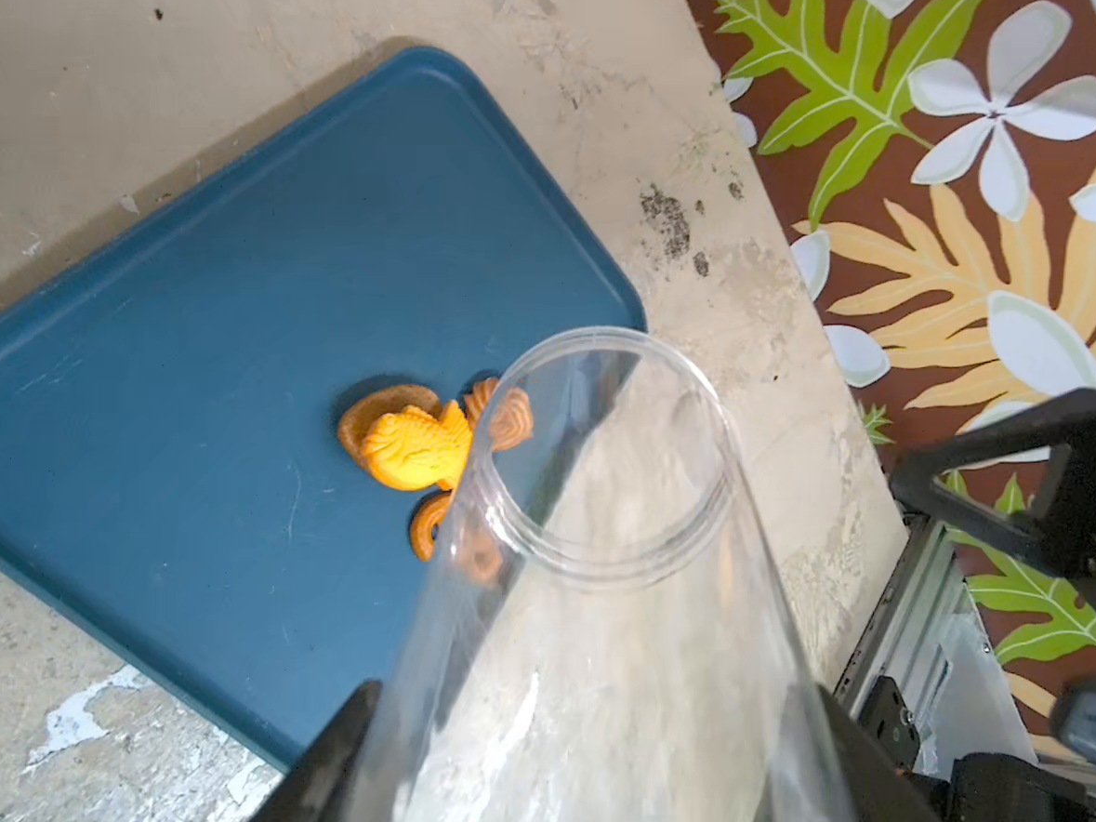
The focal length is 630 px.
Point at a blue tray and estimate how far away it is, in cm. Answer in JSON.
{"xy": [114, 443], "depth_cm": 23.6}
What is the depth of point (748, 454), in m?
0.489
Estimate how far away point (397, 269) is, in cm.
32.5
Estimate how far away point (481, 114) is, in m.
0.378
